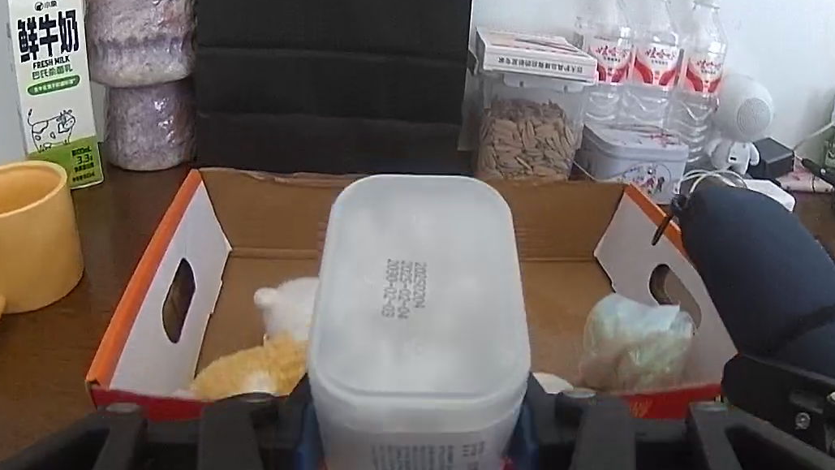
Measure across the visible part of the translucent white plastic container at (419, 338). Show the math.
Physical size ≈ 3.9 cm
Edge pixels: (308, 354), (529, 354)
Size in the image = 529 - 308 = 221 px
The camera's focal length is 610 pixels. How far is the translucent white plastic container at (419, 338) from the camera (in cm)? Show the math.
Depth = focal length · physical size / size in the image = 610 · 3.9 / 221 = 10.8 cm
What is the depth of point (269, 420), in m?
0.097
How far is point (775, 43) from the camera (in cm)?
66.1
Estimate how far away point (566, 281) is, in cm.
44.8
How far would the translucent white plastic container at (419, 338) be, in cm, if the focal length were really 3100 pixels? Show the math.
Depth = focal length · physical size / size in the image = 3100 · 3.9 / 221 = 54.7 cm
